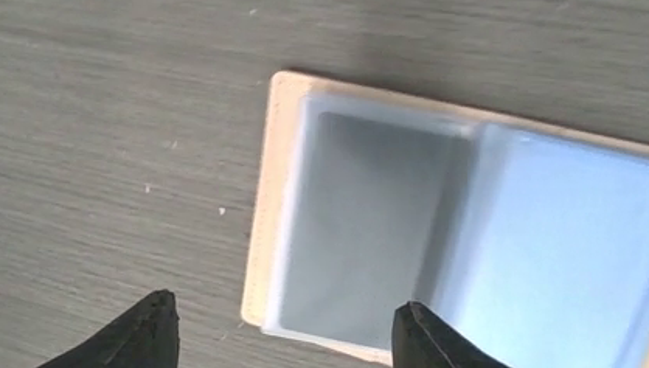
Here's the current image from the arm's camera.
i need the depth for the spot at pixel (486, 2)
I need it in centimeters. 23 centimeters, roughly.
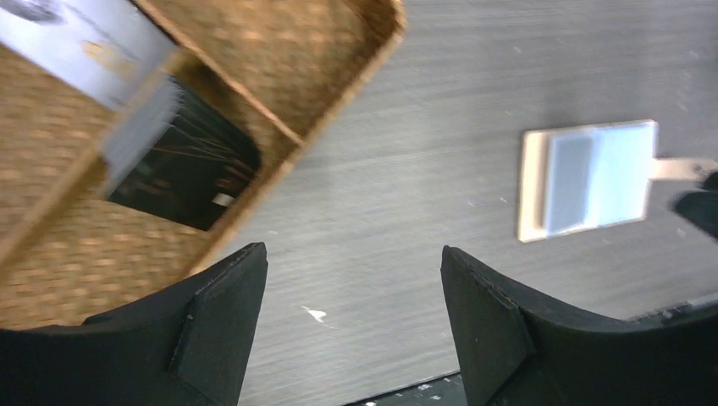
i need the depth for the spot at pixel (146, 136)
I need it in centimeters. 19 centimeters, roughly.
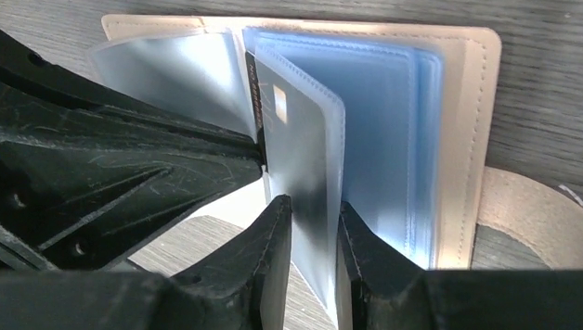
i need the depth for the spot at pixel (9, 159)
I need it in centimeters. 12 centimeters, roughly.
